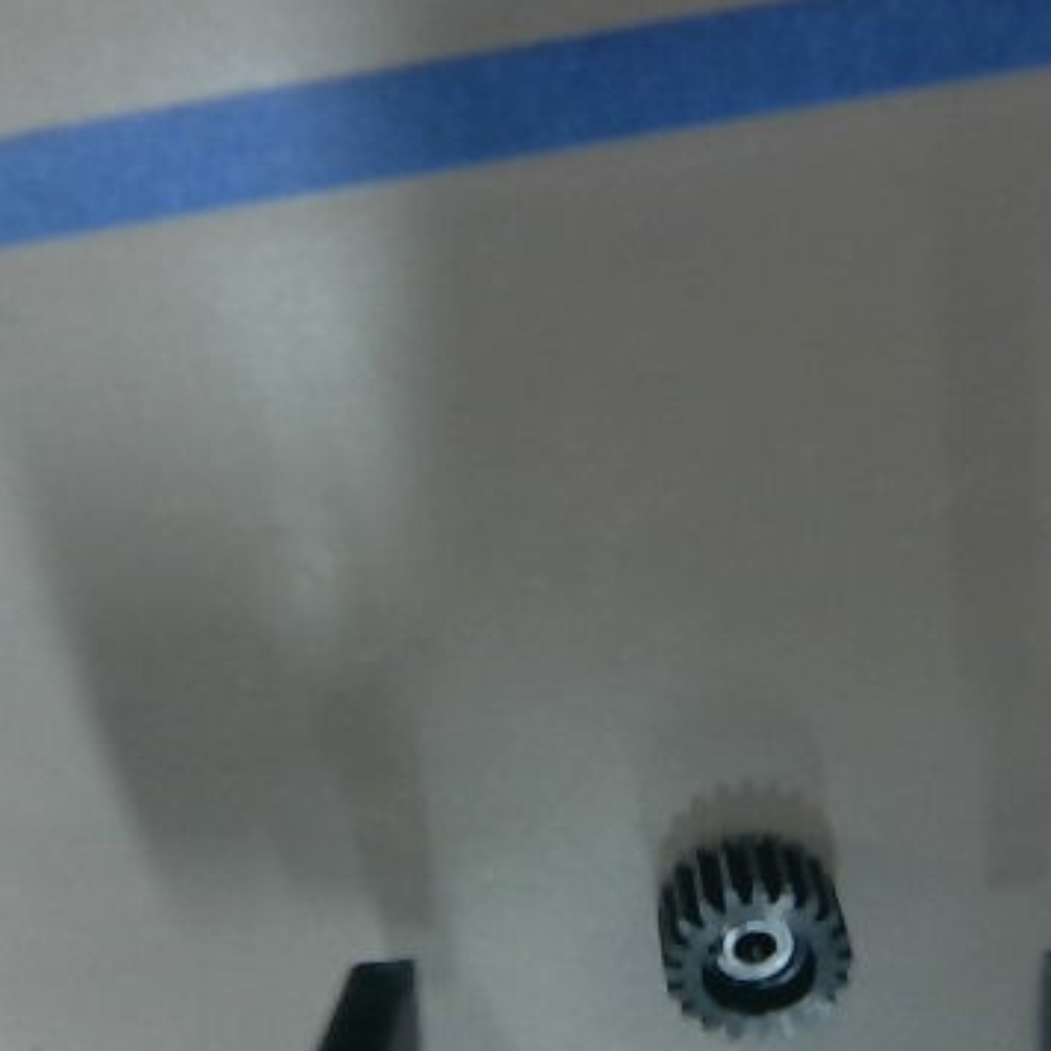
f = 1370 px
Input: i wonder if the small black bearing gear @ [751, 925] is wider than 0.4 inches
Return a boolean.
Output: true
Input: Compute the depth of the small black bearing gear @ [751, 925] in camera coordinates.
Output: around 6.1 inches
